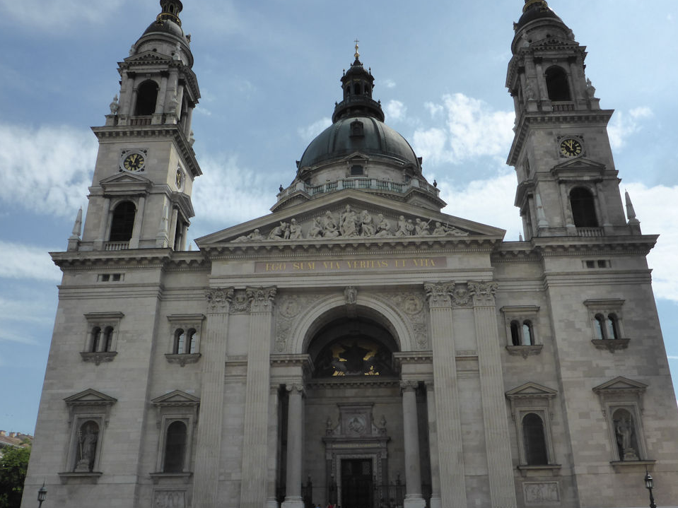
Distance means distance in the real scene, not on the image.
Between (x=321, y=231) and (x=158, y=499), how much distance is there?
661 inches

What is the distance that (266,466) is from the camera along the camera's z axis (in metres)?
31.1

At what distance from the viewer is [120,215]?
39.7m

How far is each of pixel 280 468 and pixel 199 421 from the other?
18.3 ft

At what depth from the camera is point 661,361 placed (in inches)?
1281

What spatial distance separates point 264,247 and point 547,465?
62.9 ft

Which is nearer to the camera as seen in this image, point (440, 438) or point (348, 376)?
point (440, 438)

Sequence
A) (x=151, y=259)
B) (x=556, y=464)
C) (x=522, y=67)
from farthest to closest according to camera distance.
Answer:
(x=522, y=67)
(x=151, y=259)
(x=556, y=464)

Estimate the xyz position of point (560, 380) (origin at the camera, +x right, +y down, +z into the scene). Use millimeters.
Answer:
(11793, 6744, 32473)

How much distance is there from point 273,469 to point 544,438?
1412 centimetres

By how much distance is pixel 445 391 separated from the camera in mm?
32065

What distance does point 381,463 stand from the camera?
118 feet

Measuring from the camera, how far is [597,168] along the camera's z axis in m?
38.2

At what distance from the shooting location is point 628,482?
1182 inches

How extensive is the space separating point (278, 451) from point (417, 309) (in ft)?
35.6

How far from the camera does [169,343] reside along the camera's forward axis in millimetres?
35171

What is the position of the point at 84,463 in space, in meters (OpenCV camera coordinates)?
(-13.19, 10.87, 32.40)

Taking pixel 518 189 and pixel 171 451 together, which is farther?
pixel 518 189

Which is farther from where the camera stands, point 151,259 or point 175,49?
point 175,49

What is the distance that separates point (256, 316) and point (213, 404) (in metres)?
5.21

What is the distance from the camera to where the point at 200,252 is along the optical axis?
1447 inches

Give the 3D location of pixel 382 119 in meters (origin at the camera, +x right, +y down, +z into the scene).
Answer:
(4.63, -14.15, 65.56)

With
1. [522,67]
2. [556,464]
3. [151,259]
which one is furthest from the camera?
[522,67]
